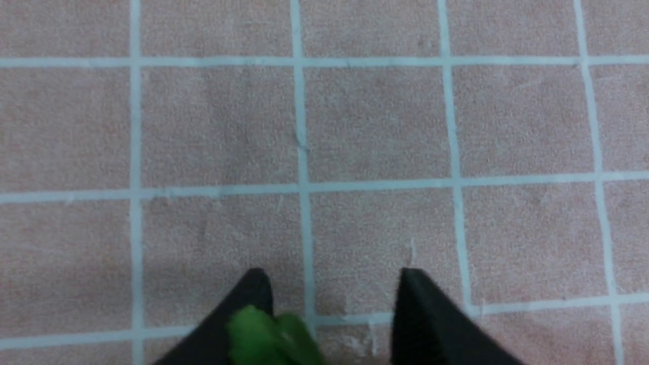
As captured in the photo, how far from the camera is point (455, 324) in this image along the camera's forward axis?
0.289 feet

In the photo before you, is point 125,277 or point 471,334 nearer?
point 471,334

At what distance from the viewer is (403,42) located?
0.150 m

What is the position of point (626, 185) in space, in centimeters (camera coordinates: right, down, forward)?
(10.1, -0.1, 15.6)

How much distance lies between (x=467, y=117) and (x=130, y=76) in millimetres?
105

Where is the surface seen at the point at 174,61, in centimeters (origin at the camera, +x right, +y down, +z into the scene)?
(-4.5, -3.8, 13.7)

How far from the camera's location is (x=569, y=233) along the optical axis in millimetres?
149

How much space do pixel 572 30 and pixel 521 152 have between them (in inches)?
1.96

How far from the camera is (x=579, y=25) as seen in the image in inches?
6.35

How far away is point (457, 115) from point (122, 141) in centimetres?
10.3

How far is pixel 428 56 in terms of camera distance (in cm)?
15.0

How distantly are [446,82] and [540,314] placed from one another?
7.9 centimetres

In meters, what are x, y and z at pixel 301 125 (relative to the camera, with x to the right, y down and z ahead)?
(-0.008, -0.019, 0.140)

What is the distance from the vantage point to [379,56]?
148mm

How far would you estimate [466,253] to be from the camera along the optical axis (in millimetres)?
143

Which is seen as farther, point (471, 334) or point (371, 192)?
point (371, 192)

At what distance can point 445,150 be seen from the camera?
14.7 cm

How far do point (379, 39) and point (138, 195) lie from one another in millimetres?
89

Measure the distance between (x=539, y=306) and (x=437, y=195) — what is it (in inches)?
1.86

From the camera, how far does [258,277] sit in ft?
0.381

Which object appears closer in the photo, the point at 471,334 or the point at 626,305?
the point at 471,334
